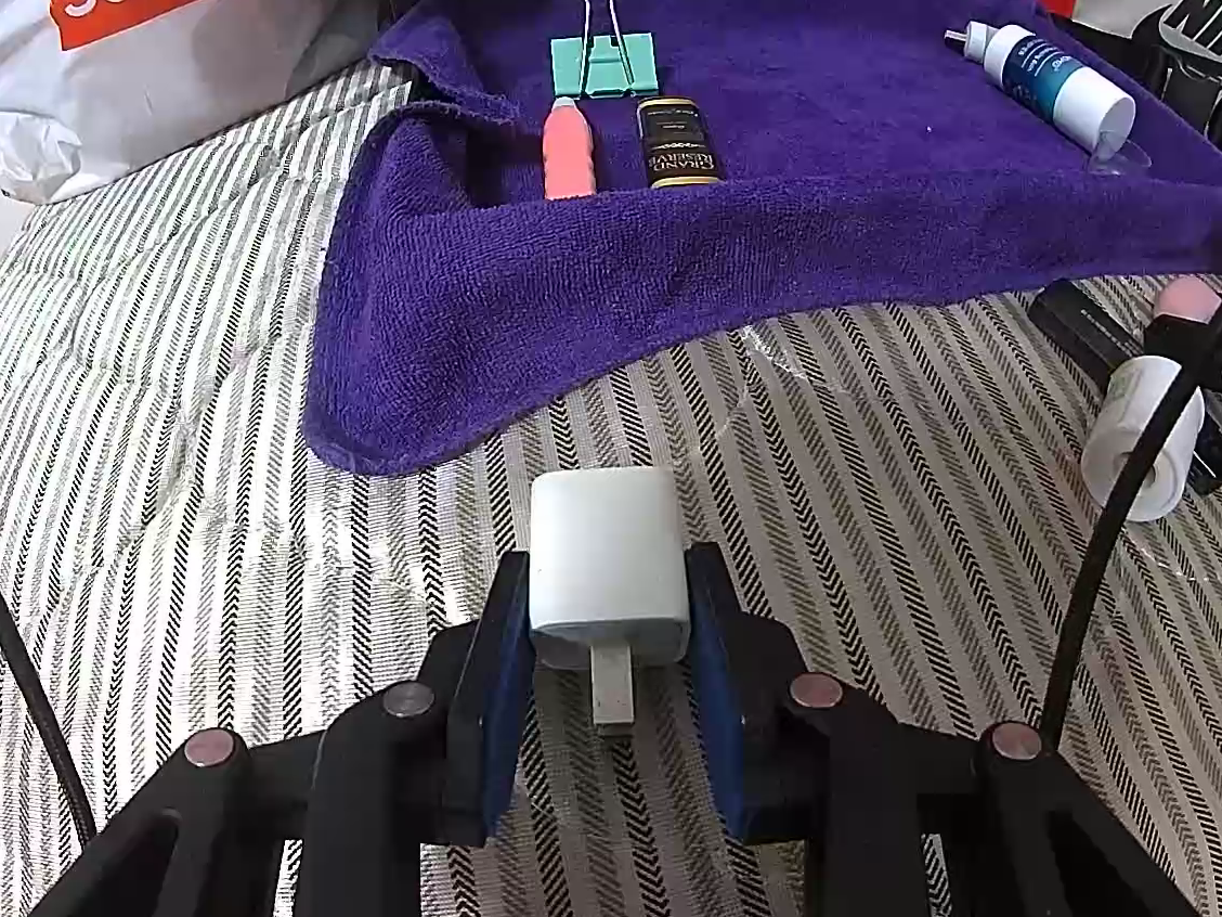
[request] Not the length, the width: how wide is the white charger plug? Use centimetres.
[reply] 2.5 cm
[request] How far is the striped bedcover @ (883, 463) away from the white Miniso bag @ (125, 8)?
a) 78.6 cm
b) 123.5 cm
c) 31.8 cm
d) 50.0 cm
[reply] c) 31.8 cm
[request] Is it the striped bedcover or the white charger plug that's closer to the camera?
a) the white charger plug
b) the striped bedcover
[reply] a) the white charger plug
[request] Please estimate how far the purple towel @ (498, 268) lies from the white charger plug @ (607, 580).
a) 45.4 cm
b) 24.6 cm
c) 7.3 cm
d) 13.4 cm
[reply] c) 7.3 cm
